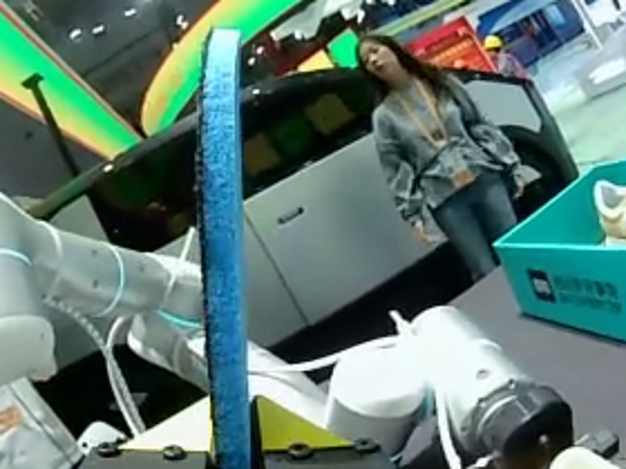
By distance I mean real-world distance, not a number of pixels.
| dist the point at (582, 436) to the point at (582, 72) | 7.0 m. |
| depth of the point at (358, 398) | 0.5 m. |
| 3D distance between the point at (155, 90) and the point at (148, 10) | 1.3 m. |
| further back: the point at (582, 72) or the point at (115, 240) | The point at (582, 72). |
| d(the point at (115, 240), the point at (358, 398)) | 2.5 m. |
